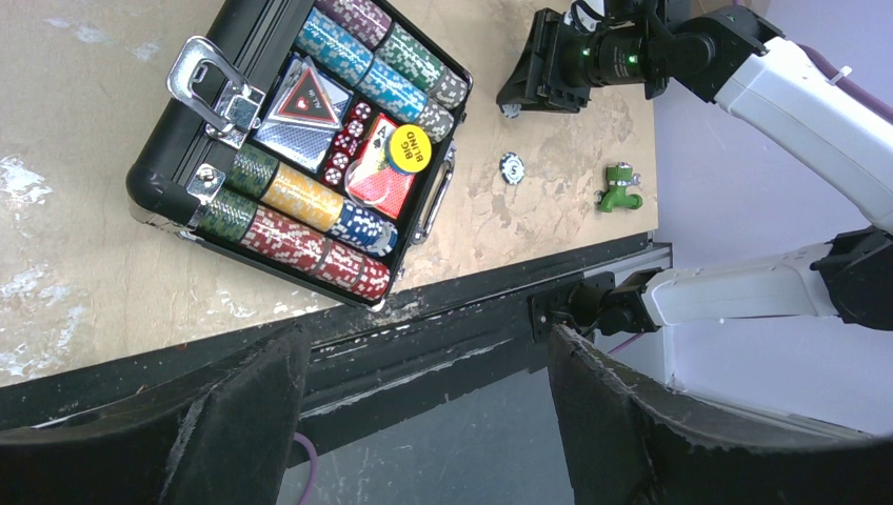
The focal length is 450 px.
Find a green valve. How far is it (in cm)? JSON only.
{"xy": [621, 178], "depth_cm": 73.9}
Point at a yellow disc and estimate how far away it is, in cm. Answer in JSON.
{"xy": [411, 142], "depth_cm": 48.0}
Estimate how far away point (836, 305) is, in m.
0.399
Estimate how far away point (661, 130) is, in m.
0.843
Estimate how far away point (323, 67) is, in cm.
43.4
